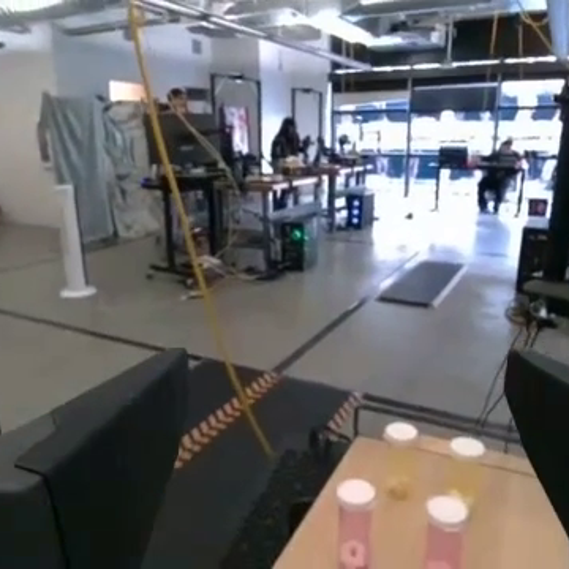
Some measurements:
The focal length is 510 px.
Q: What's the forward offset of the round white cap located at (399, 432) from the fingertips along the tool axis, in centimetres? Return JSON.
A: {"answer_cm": 26.8}
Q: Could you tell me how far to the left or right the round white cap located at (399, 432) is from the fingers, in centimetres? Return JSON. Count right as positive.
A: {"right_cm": 7.5}
